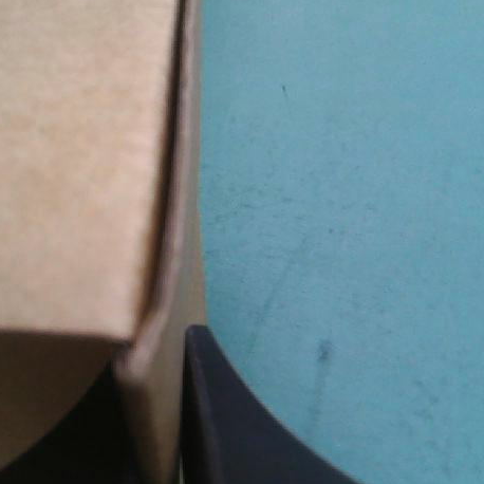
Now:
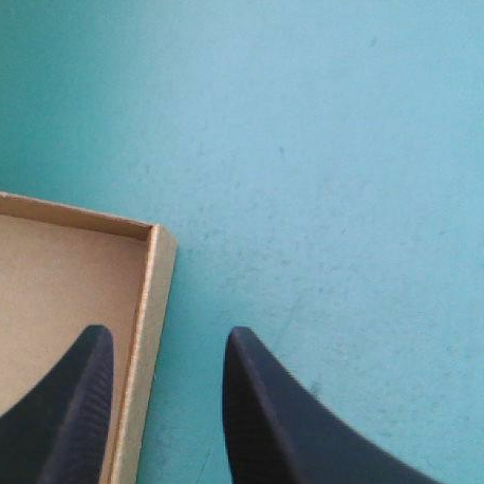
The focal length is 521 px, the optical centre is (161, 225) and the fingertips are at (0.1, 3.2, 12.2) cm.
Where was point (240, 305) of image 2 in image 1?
[231, 245]
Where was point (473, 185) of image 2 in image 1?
out of view
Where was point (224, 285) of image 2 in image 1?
[213, 222]
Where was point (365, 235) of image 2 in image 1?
[383, 171]
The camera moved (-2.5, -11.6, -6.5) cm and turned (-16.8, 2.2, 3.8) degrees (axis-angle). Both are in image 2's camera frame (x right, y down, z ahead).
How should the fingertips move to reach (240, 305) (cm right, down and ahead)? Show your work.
Match in image 1: (231, 245)
Lens distortion: small
Corrected for the turn = (231, 245) rotated by (16.8, -2.2, -3.8) degrees = (209, 85)
Shift in y = 85 - 305 = -220 px
Pixels from centre = 85 - 225 = -140 px
Depth = (focal length * move down - pixels from centre * move ahead) / shift = (521 * (-11.6) - (-140) * (-6.5)) / (-220) = (-6043.6 - 910) / (-220) = -6953.6 / (-220) = 31.6 cm
Right of the camera = (x - centre x) * depth / focal length = (240 - 161) * 31.6 / 521 = 4.8 cm
Down from the camera = (y - centre y) * depth / focal length = (305 - 225) * 31.6 / 521 = 4.9 cm
From the fingertips = (right, down, depth) - fingertips = (4.8, 4.9, 31.6) - (0.1, 3.2, 12.2) = (4.7, 1.7, 19.4) cm
Between the fingers? no
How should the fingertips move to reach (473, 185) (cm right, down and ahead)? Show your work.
Match in image 1: out of view, so can't triangulate
Depth ~ 31.1 cm
Right of the camera ~ 18.4 cm
Down from the camera ~ -2.4 cm
From the fingertips = (right, down, depth) - fingertips = (18.4, -2.4, 31.1) - (0.1, 3.2, 12.2) = (18.3, -5.6, 18.9) cm
Between the fingers? no
